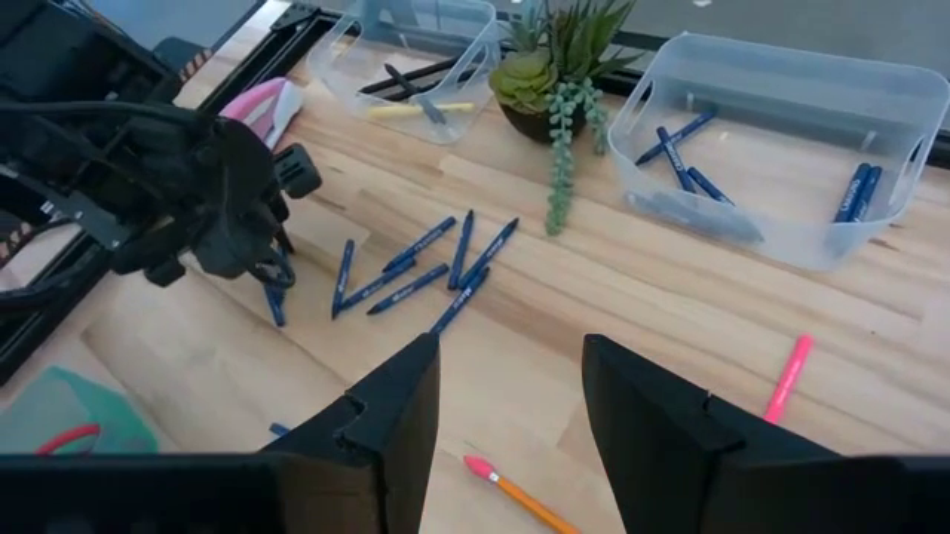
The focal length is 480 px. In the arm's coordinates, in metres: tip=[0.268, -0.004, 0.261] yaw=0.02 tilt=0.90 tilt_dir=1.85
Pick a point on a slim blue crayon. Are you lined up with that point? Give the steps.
Slim blue crayon: at (431, 276)
Where the gripper would land, going straight down: (609, 475)
Error right in the picture ≈ -0.139 m
Error up in the picture ≈ 0.178 m
Picture right, in the arm's axes = (cos(yaw), sin(yaw)) = (cos(0.02), sin(0.02)) = (1.000, 0.020)
Picture up, in the arm's axes = (-sin(yaw), cos(yaw)) = (-0.020, 1.000)
Move = error right · picture right + error up · picture up = -0.139 · (1.000, 0.020) + 0.178 · (-0.020, 1.000) = (-0.143, 0.175) m
Target = tip + move = (0.268, -0.004) + (-0.143, 0.175) = (0.125, 0.171) m
Length of the move = √((-0.143)² + 0.175²) = 0.226 m
Lined up (within 0.02 m)? 0.226 ≥ 0.02, so no
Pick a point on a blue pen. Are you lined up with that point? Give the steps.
Blue pen: at (447, 223)
Where the gripper would land, going straight down: (609, 475)
Error right in the picture ≈ -0.125 m
Error up in the picture ≈ 0.236 m
Picture right, in the arm's axes = (cos(yaw), sin(yaw)) = (cos(0.02), sin(0.02)) = (1.000, 0.020)
Picture up, in the arm's axes = (-sin(yaw), cos(yaw)) = (-0.020, 1.000)
Move = error right · picture right + error up · picture up = -0.125 · (1.000, 0.020) + 0.236 · (-0.020, 1.000) = (-0.130, 0.233) m
Target = tip + move = (0.268, -0.004) + (-0.130, 0.233) = (0.138, 0.229) m
Length of the move = √((-0.130)² + 0.233²) = 0.267 m
Lined up (within 0.02 m)? 0.267 ≥ 0.02, so no
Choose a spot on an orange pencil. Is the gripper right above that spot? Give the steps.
Orange pencil: at (480, 466)
Where the gripper would land, going straight down: (609, 475)
Error right in the picture ≈ -0.092 m
Error up in the picture ≈ 0.008 m
Picture right, in the arm's axes = (cos(yaw), sin(yaw)) = (cos(0.02), sin(0.02)) = (1.000, 0.020)
Picture up, in the arm's axes = (-sin(yaw), cos(yaw)) = (-0.020, 1.000)
Move = error right · picture right + error up · picture up = -0.092 · (1.000, 0.020) + 0.008 · (-0.020, 1.000) = (-0.092, 0.006) m
Target = tip + move = (0.268, -0.004) + (-0.092, 0.006) = (0.176, 0.002) m
Length of the move = √((-0.092)² + 0.006²) = 0.092 m
Lined up (within 0.02 m)? 0.092 ≥ 0.02, so no
